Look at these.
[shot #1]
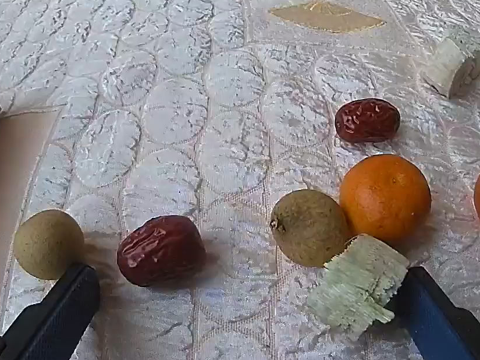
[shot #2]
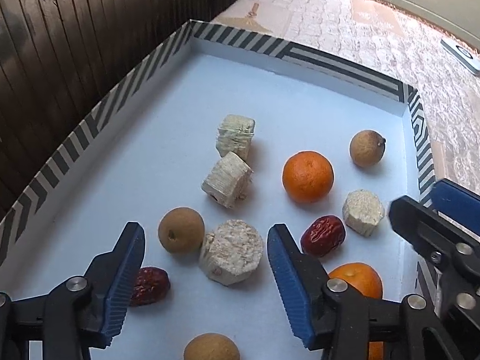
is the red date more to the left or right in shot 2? left
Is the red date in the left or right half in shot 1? right
